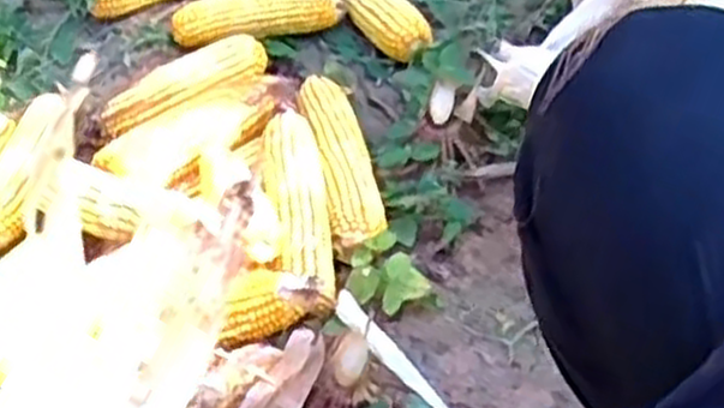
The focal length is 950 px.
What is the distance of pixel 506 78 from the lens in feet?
2.907

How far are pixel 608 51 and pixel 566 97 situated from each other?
30mm

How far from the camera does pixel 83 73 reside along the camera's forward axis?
3.242 ft

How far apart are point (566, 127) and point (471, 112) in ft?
1.700

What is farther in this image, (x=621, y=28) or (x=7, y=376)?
(x=7, y=376)

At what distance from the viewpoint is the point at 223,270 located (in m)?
0.259

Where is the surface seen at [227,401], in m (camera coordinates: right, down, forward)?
(-0.094, 0.139, 0.662)

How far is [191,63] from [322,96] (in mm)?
146

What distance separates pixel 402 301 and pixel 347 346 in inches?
4.13

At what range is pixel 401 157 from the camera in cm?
85.5

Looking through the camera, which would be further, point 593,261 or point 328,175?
point 328,175

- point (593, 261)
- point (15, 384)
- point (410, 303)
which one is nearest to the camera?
point (593, 261)

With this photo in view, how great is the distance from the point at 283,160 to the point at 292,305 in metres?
0.144

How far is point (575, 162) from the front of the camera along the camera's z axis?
1.371 feet

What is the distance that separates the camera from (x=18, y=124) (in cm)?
89.9

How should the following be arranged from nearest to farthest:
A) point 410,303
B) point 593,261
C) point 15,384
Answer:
point 593,261
point 15,384
point 410,303

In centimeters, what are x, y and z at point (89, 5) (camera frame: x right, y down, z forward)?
(-30.0, -21.9, 102.8)

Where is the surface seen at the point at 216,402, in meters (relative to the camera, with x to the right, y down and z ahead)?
(-0.101, 0.138, 0.652)

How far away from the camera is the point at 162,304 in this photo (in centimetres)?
25.5

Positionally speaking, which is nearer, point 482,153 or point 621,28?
point 621,28

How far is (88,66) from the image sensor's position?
0.991 metres

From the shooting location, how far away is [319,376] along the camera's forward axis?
26.87 inches

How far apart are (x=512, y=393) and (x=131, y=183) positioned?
351 mm
